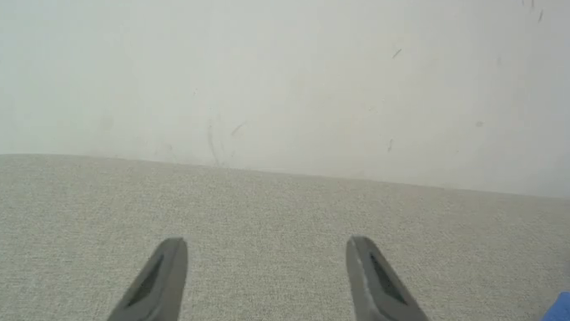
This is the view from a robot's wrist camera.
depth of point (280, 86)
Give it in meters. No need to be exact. 0.58 m
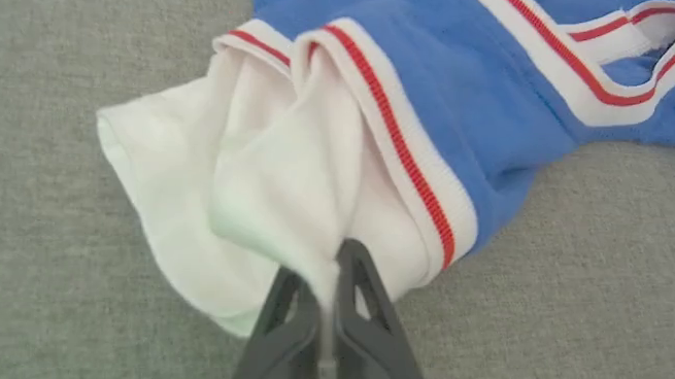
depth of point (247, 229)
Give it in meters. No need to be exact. 0.09 m
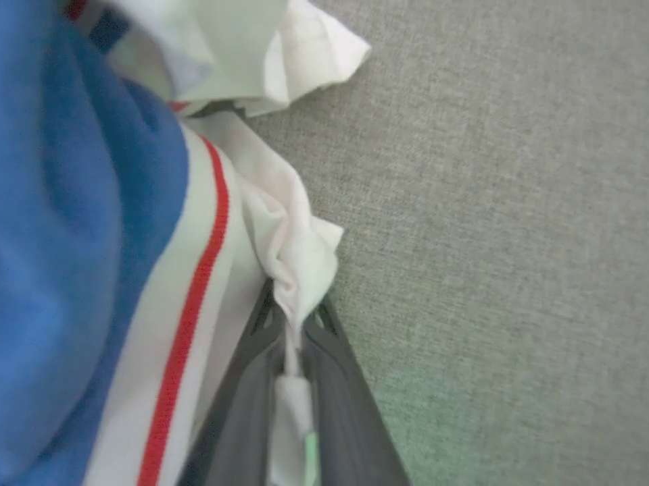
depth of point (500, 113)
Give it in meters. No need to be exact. 0.12 m
